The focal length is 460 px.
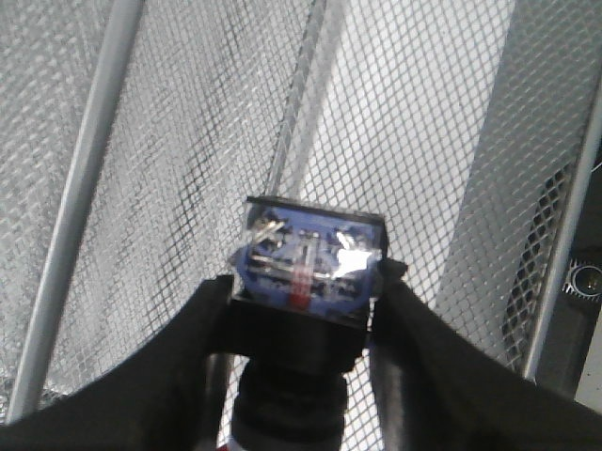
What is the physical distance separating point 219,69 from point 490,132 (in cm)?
15.6

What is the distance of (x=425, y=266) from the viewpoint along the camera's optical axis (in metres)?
0.251

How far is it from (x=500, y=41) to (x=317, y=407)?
21.9 centimetres

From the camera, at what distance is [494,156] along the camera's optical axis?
24.7 centimetres

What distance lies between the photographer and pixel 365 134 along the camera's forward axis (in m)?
0.258

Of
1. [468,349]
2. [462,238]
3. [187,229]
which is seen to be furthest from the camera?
[187,229]

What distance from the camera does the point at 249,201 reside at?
0.114m

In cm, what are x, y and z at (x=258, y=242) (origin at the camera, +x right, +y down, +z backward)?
(-1.0, 0.9, -11.1)

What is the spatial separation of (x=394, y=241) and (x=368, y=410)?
94mm

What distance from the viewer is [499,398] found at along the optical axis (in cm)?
6.6

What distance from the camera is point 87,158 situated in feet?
0.359

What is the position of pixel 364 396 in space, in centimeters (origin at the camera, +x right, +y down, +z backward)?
(3.5, 10.7, -25.8)

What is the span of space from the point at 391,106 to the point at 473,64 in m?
0.047

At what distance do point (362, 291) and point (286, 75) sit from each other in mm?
188

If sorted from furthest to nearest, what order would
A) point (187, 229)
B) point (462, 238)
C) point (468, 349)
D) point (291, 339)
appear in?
point (187, 229), point (462, 238), point (291, 339), point (468, 349)

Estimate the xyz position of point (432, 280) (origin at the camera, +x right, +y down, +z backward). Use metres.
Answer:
(0.071, 0.041, -0.250)

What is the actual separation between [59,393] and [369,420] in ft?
0.609

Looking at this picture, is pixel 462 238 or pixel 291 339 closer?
pixel 291 339

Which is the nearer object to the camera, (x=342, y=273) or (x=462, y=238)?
(x=342, y=273)

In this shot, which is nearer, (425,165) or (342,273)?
(342,273)

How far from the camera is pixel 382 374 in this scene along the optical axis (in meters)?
0.104

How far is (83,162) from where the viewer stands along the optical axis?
0.110 meters

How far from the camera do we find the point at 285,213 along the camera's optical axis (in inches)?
4.35
